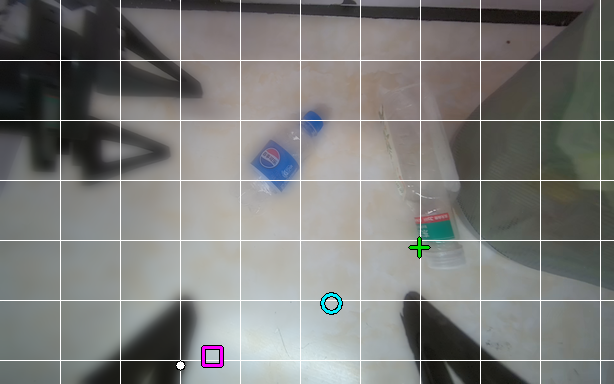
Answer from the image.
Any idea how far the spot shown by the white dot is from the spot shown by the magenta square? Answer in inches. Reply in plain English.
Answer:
The direct distance between the spot shown by the white dot and the spot shown by the magenta square works out to 11.3 inches.
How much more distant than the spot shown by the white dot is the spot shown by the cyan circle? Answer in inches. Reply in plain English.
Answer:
The depth of the spot shown by the cyan circle exceeds that of the spot shown by the white dot by 8.2 inches.
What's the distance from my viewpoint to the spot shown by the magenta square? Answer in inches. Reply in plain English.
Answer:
The spot shown by the magenta square is at a depth of 12.0 inches.
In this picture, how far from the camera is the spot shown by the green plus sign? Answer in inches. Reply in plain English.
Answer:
The spot shown by the green plus sign sits 11.3 inches from the camera.
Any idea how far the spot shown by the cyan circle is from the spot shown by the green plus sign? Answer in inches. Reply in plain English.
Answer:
In the real scene, the spot shown by the cyan circle and the spot shown by the green plus sign are separated by 5.4 inches, point to point.
